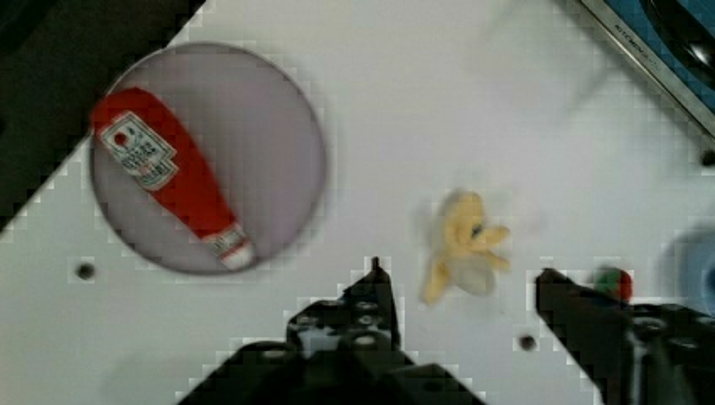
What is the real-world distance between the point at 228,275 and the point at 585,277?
1.195ft

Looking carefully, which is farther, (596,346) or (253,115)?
(253,115)

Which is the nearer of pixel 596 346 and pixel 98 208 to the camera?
pixel 596 346

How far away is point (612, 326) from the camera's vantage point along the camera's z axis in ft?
0.422

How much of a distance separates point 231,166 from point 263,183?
3.4 cm

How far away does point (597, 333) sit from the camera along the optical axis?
0.447 feet

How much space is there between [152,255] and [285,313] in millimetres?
140

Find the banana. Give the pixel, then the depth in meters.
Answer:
[464, 243], 0.535 meters

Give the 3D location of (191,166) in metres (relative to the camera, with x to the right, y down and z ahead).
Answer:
(-0.155, -0.028, 0.466)

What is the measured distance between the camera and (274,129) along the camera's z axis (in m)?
0.503

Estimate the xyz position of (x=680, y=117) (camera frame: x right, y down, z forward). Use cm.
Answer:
(32.6, -8.3, 54.1)

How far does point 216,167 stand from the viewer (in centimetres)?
49.4

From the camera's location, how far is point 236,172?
498mm

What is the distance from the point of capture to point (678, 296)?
1.784 feet

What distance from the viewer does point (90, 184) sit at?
1.664 feet

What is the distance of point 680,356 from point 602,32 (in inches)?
19.90

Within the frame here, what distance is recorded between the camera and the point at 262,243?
1.657 ft
